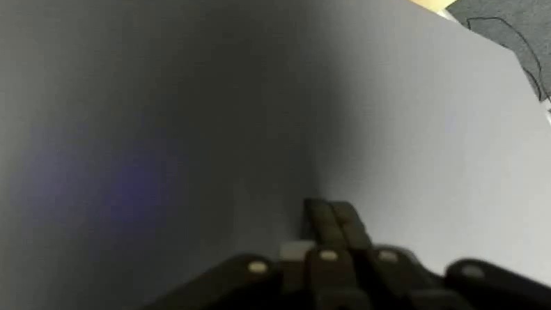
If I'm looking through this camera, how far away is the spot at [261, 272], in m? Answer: approx. 0.12 meters
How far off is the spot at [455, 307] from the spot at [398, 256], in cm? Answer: approx. 3 centimeters
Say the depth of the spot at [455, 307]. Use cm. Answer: approx. 10 centimeters
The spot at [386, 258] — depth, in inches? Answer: approx. 5 inches
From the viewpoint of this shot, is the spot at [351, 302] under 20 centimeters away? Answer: yes
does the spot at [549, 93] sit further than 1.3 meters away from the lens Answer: yes
